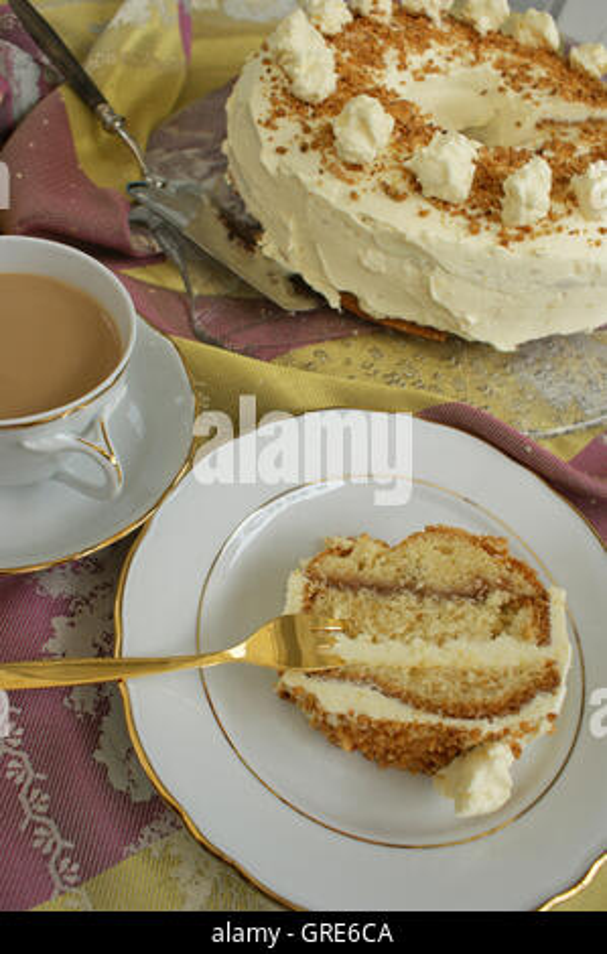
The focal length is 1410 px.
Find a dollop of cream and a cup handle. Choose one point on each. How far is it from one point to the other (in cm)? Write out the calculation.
Dollop of cream: at (303, 57), depth ≈ 61.9 cm
Cup handle: at (88, 451), depth ≈ 48.0 cm
Difference across the image ≈ 19.0 cm
Depth difference = 61.9 − 48.0 = 13.9 cm
Total distance = √(difference across the image² + depth difference²) = √(19.0² + 13.9²) = 23.5 cm
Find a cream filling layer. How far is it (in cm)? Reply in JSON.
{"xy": [437, 656], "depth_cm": 48.5}
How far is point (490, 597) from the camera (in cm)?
49.7
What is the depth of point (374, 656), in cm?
48.1
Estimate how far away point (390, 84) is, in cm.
64.9
